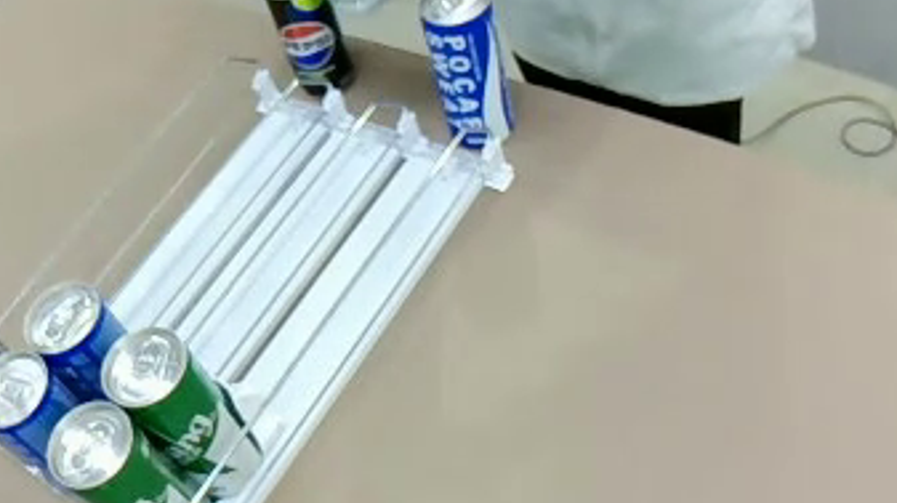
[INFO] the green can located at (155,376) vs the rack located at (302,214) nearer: The green can
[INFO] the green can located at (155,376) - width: 0.05 meters
